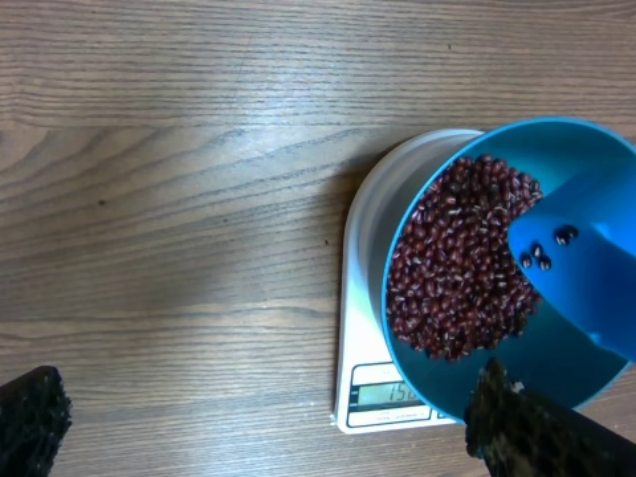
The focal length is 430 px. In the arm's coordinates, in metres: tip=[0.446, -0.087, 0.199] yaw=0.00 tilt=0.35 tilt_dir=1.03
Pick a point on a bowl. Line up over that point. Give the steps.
Bowl: pixel (554, 359)
Where the gripper would land: (220, 242)
Gap right in the image ≈ 0.201 m
Gap up in the image ≈ -0.066 m
Image right, in the arm's axes = (cos(yaw), sin(yaw)) = (cos(0.00), sin(0.00)) = (1.000, 0.000)
Image up, in the arm's axes = (-sin(yaw), cos(yaw)) = (0.000, 1.000)
Move = gap right × image right + gap up × image up = 0.201 × (1.000, 0.000) + (-0.066) × (0.000, 1.000) = (0.201, -0.066) m
Target = tip + move = (0.446, -0.087) + (0.201, -0.066) = (0.647, -0.153) m
Length of the move = √(0.201² + (-0.066)²) = 0.212 m
Lined up before moving (within 0.02 m)? 0.212 ≥ 0.02, so no
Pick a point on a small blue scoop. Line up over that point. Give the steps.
Small blue scoop: pixel (603, 243)
Where the gripper would land: (220, 242)
Gap right in the image ≈ 0.124 m
Gap up in the image ≈ 0.025 m
Image right, in the arm's axes = (cos(yaw), sin(yaw)) = (cos(0.00), sin(0.00)) = (1.000, 0.000)
Image up, in the arm's axes = (-sin(yaw), cos(yaw)) = (0.000, 1.000)
Move = gap right × image right + gap up × image up = 0.124 × (1.000, 0.000) + 0.025 × (0.000, 1.000) = (0.124, 0.025) m
Target = tip + move = (0.446, -0.087) + (0.124, 0.025) = (0.570, -0.062) m
Length of the move = √(0.124² + 0.025²) = 0.126 m
Lined up before moving (within 0.02 m)? 0.126 ≥ 0.02, so no
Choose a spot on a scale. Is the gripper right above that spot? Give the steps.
Scale: pixel (376, 404)
Where the gripper would land: (220, 242)
Gap right in the image ≈ 0.112 m
Gap up in the image ≈ -0.121 m
Image right, in the arm's axes = (cos(yaw), sin(yaw)) = (cos(0.00), sin(0.00)) = (1.000, 0.000)
Image up, in the arm's axes = (-sin(yaw), cos(yaw)) = (0.000, 1.000)
Move = gap right × image right + gap up × image up = 0.112 × (1.000, 0.000) + (-0.121) × (0.000, 1.000) = (0.112, -0.121) m
Target = tip + move = (0.446, -0.087) + (0.112, -0.121) = (0.558, -0.208) m
Length of the move = √(0.112² + (-0.121)²) = 0.165 m
Lined up (within 0.02 m)? 0.165 ≥ 0.02, so no
